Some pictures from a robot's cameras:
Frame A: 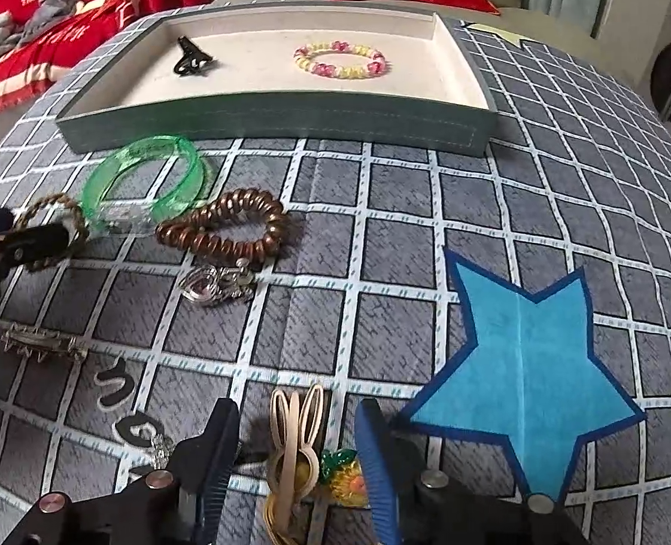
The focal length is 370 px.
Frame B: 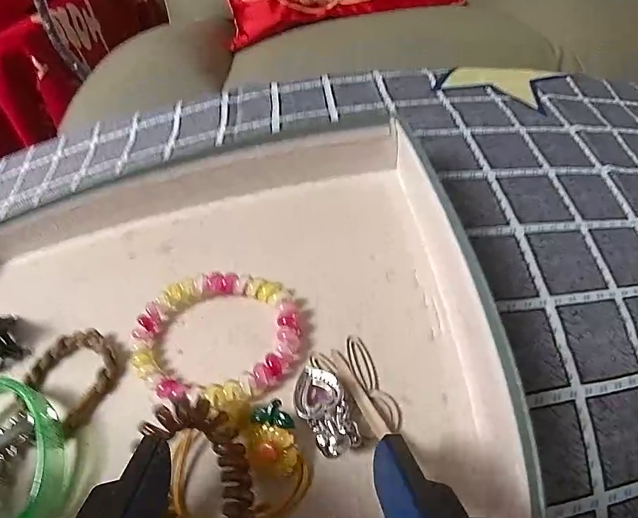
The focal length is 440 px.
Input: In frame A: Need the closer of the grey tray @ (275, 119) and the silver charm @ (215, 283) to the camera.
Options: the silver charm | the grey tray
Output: the silver charm
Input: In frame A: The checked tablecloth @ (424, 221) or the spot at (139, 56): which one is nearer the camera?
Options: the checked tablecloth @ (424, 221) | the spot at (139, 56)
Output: the checked tablecloth @ (424, 221)
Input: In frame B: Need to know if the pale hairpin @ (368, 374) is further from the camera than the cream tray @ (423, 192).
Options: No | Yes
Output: No
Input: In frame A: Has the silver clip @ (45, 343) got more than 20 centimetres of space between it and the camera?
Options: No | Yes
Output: No
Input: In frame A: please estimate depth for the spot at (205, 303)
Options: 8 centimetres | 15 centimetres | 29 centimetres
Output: 15 centimetres
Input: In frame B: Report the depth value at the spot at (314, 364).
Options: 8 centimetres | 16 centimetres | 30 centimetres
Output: 16 centimetres
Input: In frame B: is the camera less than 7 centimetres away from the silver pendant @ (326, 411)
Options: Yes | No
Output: No
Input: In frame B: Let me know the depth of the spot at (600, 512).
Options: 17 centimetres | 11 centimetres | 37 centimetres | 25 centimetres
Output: 11 centimetres
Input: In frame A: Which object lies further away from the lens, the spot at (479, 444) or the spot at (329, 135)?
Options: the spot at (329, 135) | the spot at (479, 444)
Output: the spot at (329, 135)
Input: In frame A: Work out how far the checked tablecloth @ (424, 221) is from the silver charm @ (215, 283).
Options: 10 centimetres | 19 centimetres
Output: 10 centimetres
